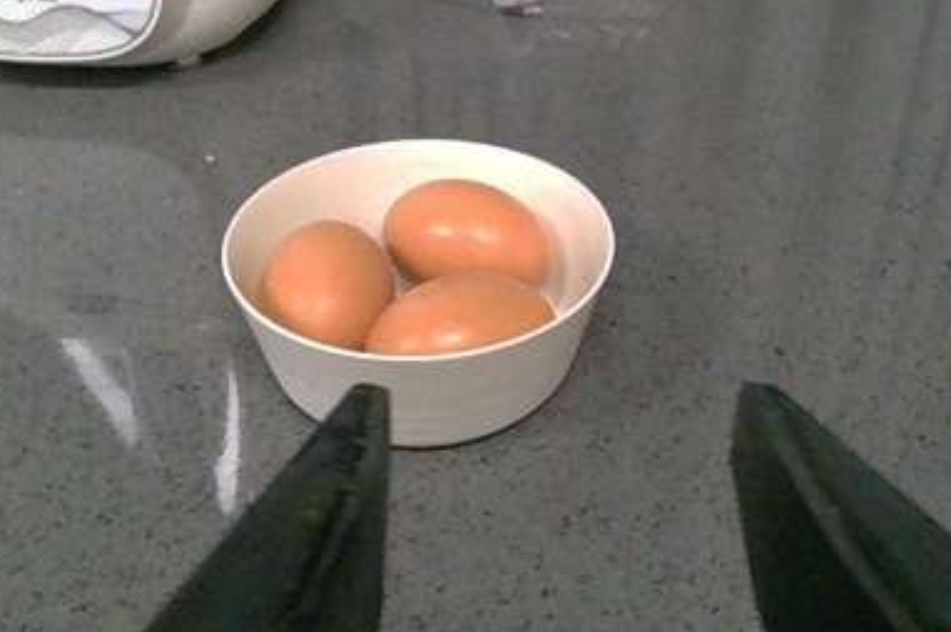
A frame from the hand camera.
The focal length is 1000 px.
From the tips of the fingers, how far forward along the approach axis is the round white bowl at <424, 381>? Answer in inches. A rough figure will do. 5 in.
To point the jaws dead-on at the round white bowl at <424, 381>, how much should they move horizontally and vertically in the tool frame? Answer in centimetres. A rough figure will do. Left by 2 cm and down by 10 cm.
